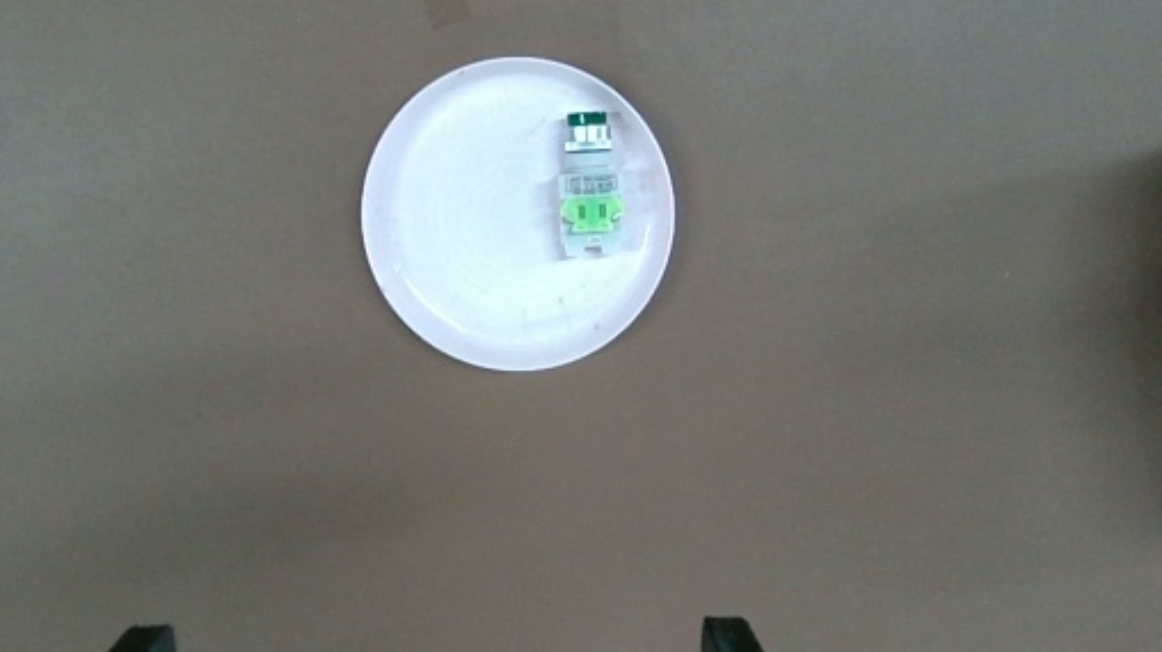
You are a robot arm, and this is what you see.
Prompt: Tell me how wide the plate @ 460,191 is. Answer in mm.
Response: about 187 mm

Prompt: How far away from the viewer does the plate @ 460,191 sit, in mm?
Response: about 538 mm

